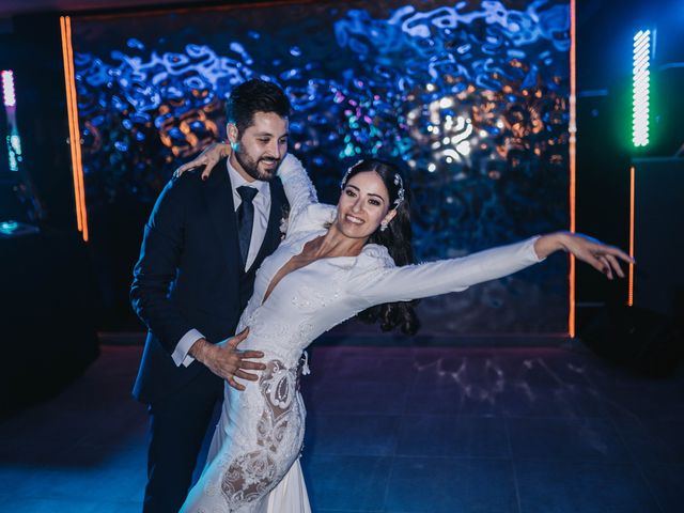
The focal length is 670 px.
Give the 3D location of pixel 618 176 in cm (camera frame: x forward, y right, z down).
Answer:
(509, 211, -61)

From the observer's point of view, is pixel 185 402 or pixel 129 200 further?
pixel 129 200

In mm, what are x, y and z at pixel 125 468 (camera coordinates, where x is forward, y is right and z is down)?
(3273, -1063, 1042)

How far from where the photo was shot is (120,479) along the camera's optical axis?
316 centimetres

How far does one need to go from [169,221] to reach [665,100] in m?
3.76

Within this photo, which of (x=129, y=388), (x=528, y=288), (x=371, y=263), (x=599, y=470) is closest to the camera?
(x=371, y=263)

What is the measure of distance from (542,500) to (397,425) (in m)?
1.05

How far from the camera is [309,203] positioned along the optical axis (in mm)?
2250

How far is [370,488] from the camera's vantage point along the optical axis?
9.85 feet

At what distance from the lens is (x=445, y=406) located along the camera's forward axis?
402 centimetres

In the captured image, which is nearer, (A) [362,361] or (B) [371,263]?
(B) [371,263]

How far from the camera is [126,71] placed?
5574mm

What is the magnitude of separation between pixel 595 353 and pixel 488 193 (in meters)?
1.46

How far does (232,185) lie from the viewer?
2111mm

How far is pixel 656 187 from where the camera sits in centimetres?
508

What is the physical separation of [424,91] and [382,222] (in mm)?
3472

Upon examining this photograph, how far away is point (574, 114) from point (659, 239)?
3.80 feet

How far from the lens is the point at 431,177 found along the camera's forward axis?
17.6 feet

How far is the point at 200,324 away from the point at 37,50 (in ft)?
15.2

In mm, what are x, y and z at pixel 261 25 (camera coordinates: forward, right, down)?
(5379, -651, -1868)

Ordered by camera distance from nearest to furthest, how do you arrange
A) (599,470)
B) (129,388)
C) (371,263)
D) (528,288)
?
(371,263), (599,470), (129,388), (528,288)

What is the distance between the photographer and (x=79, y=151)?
5.72 metres

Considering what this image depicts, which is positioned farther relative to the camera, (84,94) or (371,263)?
(84,94)
